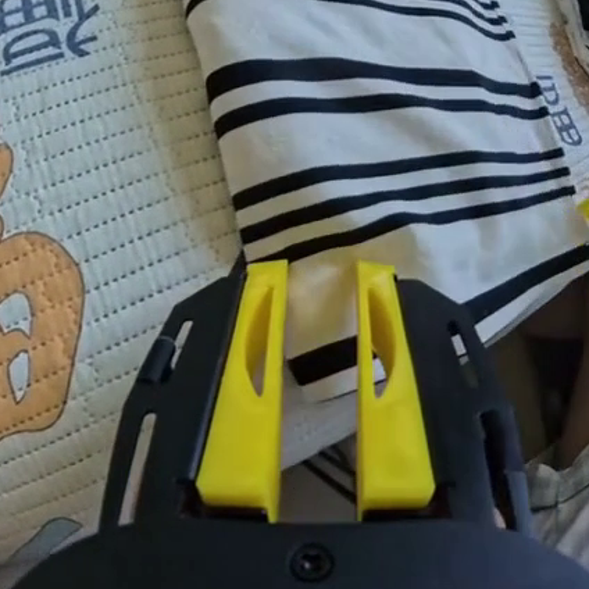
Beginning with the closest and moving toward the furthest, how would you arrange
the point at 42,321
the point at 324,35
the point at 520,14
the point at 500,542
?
the point at 500,542 < the point at 42,321 < the point at 324,35 < the point at 520,14

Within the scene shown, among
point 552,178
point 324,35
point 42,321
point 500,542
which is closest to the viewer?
point 500,542

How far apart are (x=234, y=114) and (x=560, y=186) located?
0.271 metres

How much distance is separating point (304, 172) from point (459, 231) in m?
0.104

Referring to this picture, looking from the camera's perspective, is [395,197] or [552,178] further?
[552,178]

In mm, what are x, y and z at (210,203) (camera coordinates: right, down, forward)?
(-43, -46, 193)

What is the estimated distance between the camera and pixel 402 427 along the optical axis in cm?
7.3

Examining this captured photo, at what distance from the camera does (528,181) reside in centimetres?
25.3

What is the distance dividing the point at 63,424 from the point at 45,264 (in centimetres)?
7.3

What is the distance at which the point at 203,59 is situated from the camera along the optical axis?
0.176 m

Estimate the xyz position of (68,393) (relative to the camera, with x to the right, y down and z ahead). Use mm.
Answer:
(-103, 47, 160)

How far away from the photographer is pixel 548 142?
275mm

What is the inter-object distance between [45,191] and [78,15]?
0.111 meters

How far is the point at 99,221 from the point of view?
173mm

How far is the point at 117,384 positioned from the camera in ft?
0.552

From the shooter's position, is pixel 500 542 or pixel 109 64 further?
pixel 109 64

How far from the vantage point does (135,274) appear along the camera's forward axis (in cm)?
17.7

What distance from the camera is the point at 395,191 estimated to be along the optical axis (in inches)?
8.04

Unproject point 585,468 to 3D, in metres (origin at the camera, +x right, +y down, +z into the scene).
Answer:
(0.241, 0.155, 0.255)

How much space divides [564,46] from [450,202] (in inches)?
14.79

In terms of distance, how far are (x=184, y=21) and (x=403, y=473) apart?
248 millimetres

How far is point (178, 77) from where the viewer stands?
190mm

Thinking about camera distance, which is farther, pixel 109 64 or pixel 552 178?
pixel 552 178
